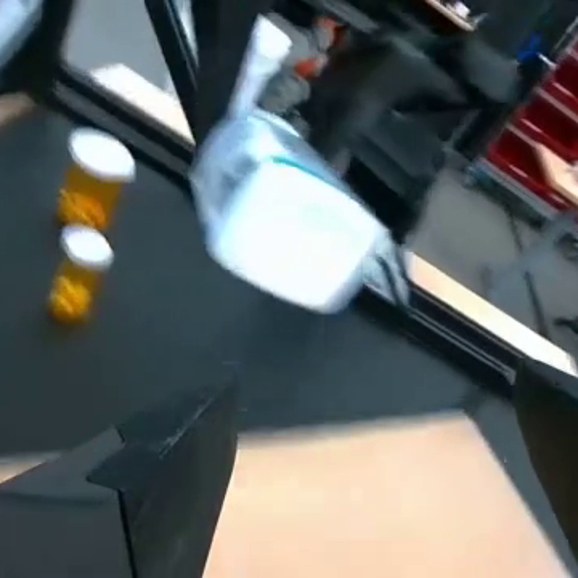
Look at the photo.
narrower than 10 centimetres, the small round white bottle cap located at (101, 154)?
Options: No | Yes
Yes
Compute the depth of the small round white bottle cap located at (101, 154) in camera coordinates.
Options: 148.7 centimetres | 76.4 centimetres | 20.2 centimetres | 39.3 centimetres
39.3 centimetres
